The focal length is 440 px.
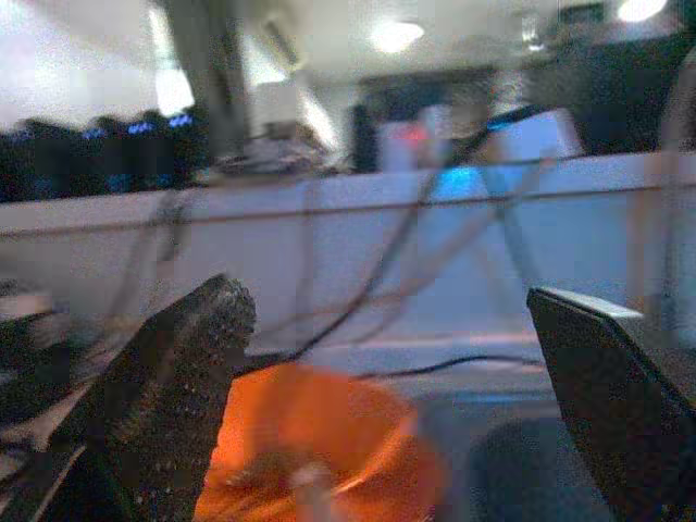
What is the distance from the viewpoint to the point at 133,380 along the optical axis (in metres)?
0.065

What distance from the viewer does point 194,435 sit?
7.4 cm

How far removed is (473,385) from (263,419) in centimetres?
22.9

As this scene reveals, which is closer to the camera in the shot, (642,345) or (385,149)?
(642,345)

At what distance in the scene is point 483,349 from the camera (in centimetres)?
51.1

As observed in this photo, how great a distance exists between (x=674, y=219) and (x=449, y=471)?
32.9 centimetres

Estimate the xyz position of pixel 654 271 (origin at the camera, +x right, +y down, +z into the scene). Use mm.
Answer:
(324, 10, 458)

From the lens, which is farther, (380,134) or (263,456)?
(380,134)

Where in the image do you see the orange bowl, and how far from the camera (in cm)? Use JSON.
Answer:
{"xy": [315, 442], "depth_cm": 36.1}

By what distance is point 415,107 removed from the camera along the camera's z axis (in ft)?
1.708

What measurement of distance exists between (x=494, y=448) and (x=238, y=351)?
37.2cm

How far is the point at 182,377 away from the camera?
0.071 meters

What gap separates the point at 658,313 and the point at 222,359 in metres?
0.496

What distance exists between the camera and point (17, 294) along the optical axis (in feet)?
1.681

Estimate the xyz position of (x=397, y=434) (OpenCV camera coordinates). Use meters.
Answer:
(0.031, 0.109, 0.276)

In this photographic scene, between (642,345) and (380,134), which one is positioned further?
(380,134)

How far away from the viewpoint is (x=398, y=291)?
0.508 meters

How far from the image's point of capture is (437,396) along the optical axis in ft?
1.496
